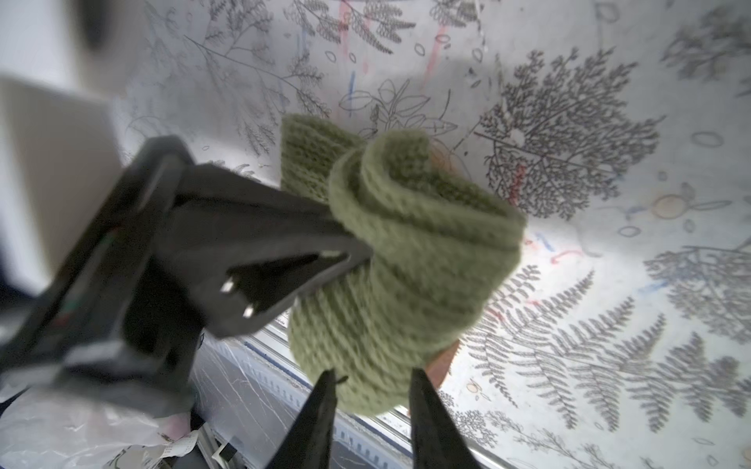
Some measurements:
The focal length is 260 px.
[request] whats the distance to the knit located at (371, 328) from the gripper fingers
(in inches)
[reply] Roughly 0.8 inches.
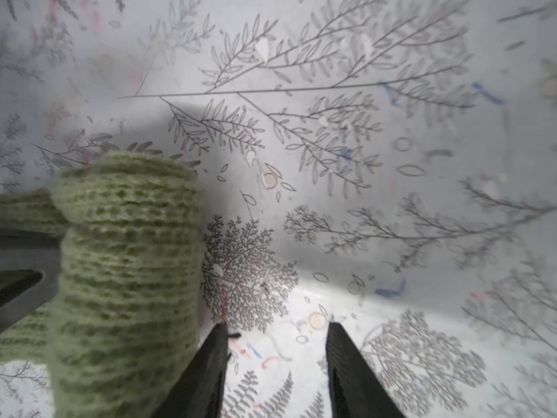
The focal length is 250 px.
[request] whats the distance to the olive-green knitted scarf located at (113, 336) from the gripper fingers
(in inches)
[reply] Roughly 2.4 inches.
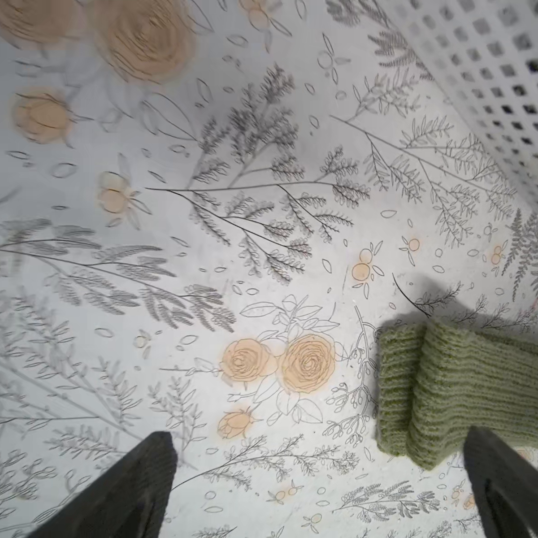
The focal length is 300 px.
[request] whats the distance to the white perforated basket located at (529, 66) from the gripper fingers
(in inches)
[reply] Roughly 6.0 inches.
